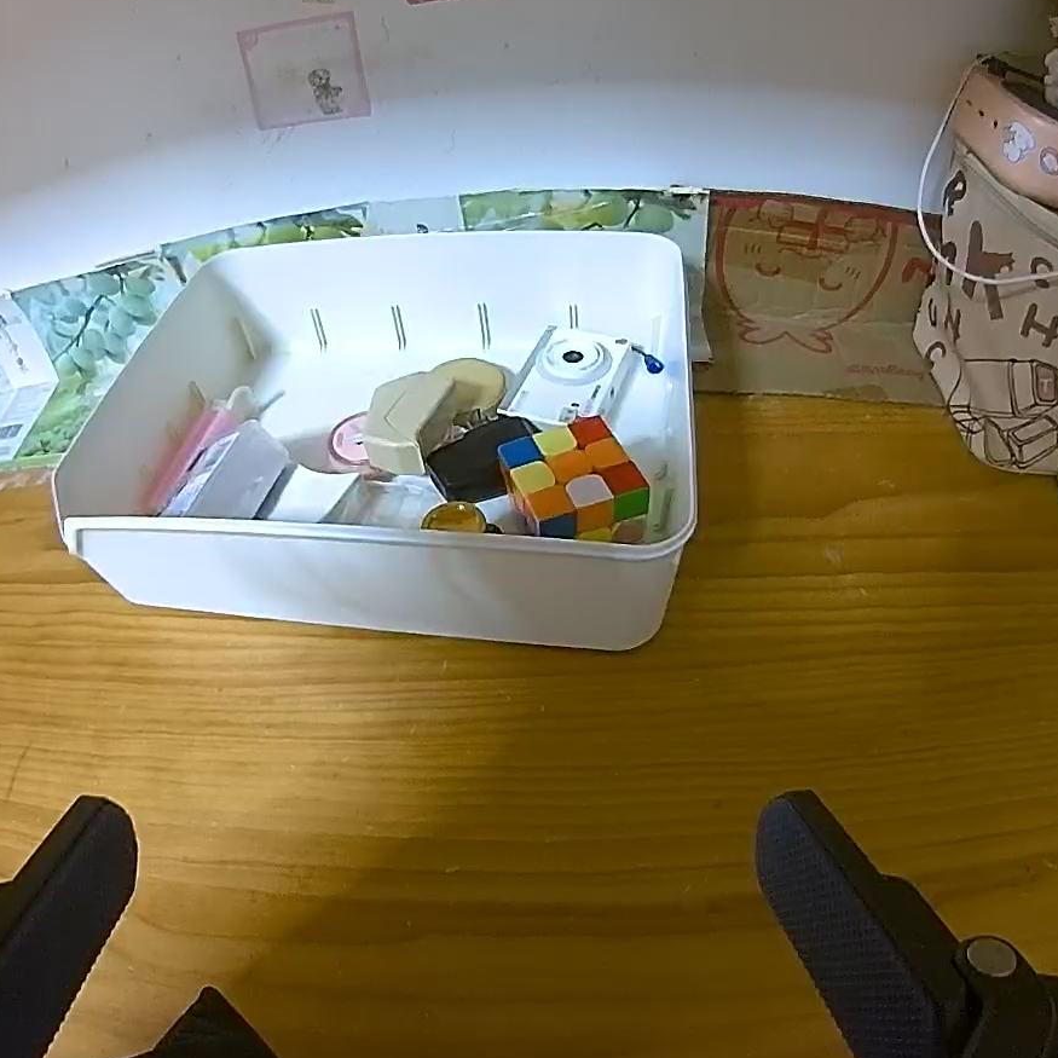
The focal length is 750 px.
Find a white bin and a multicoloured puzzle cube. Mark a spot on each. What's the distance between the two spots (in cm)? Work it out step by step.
White bin: at (313, 328), depth ≈ 49.8 cm
Multicoloured puzzle cube: at (574, 480), depth ≈ 32.9 cm
Gap in the image plane ≈ 20.2 cm
Depth gap = 49.8 − 32.9 = 16.9 cm
Total distance = √(gap in the image plane² + depth gap²) = √(20.2² + 16.9²) = 26.3 cm
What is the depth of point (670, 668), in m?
0.330
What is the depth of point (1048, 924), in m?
0.222
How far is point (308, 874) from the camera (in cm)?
29.8
